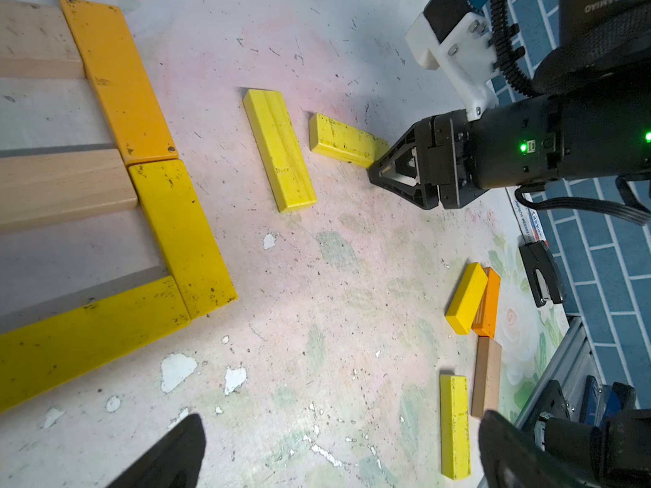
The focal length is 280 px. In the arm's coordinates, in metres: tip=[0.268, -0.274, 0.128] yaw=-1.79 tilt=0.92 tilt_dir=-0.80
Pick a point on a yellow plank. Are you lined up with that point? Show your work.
Yellow plank: pixel (16, 352)
Where the gripper would land, going straight down: (238, 377)
Offset right in the picture ≈ -0.101 m
Offset up in the picture ≈ 0.018 m
Picture right, in the arm's axes = (cos(yaw), sin(yaw)) = (cos(-1.79), sin(-1.79)) = (-0.217, -0.976)
Picture up, in the arm's axes = (-sin(yaw), cos(yaw)) = (0.976, -0.217)
Move = offset right · picture right + offset up · picture up = -0.101 · (-0.217, -0.976) + 0.018 · (0.976, -0.217) = (0.039, 0.095) m
Goal = tip + move = (0.268, -0.274) + (0.039, 0.095) = (0.307, -0.179) m
Distance to move = √(0.039² + 0.095²) = 0.103 m
Lined up (within 0.02 m)? 0.103 ≥ 0.02, so no
